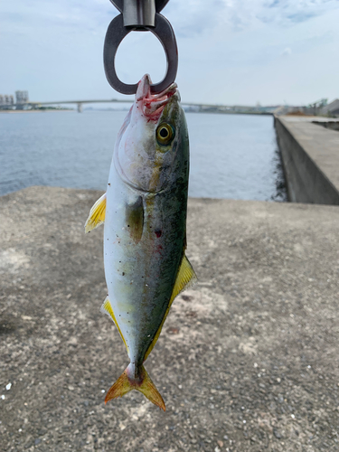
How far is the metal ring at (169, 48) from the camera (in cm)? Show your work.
Endpoints: (157, 13), (157, 94)
True span ≈ 6.0 cm
Span in the image = 94 - 13 = 81 px
Focal length ≈ 320 px
Depth = focal length · true span / span in the image = 320 · 6.0 / 81 = 23.7 cm
